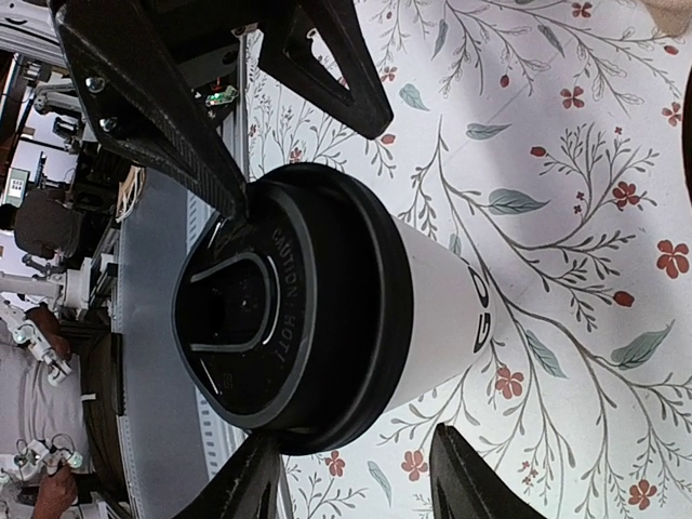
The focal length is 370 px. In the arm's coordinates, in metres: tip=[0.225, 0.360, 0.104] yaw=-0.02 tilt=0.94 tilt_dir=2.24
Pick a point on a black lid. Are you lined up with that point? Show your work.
Black lid: at (294, 308)
Spot straight below the gripper: (352, 445)
Offset right in the image ≈ 0.001 m
Offset up in the image ≈ 0.037 m
Image right, in the arm's axes = (cos(yaw), sin(yaw)) = (cos(-0.02), sin(-0.02)) = (1.000, -0.020)
Image up, in the arm's axes = (-sin(yaw), cos(yaw)) = (0.020, 1.000)
Move = offset right · image right + offset up · image up = 0.001 · (1.000, -0.020) + 0.037 · (0.020, 1.000) = (0.002, 0.037) m
New position = tip + move = (0.225, 0.360) + (0.002, 0.037) = (0.227, 0.397) m
Distance to move = √(0.002² + 0.037²) = 0.037 m
Lined up (within 0.02 m)? 0.037 ≥ 0.02, so no
